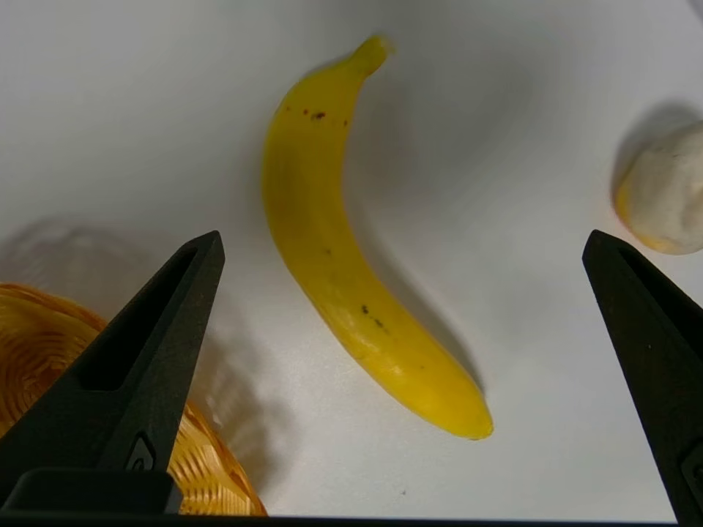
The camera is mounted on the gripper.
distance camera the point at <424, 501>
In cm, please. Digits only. 26.5
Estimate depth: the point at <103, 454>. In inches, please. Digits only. 2.5
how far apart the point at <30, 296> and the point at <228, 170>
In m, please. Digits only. 0.100
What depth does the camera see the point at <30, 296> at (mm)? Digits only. 184
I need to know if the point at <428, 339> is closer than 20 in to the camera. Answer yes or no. Yes.
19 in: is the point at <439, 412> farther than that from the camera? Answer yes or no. No.
